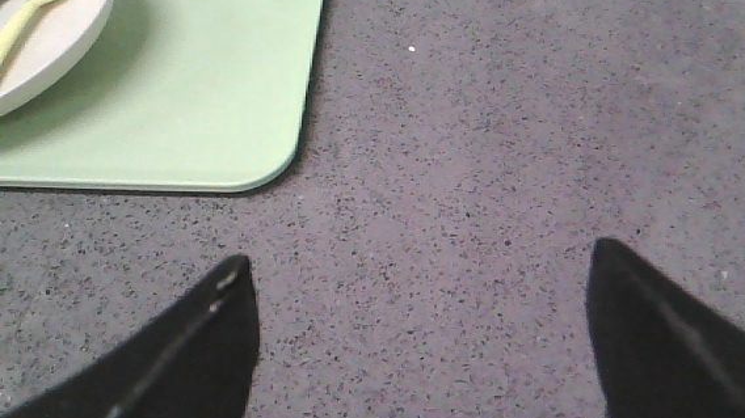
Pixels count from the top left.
Measured along the approach axis, the fingertips are short of the plate at x=59, y=16 by 0.354 m.
For alignment with the tray at x=196, y=55, the direction of travel is left.
Judging by eye, the tray at x=196, y=55 is 0.439 m from the camera.
The left-right offset of the plate at x=59, y=16 with respect to the end effector is 0.256 m to the left.
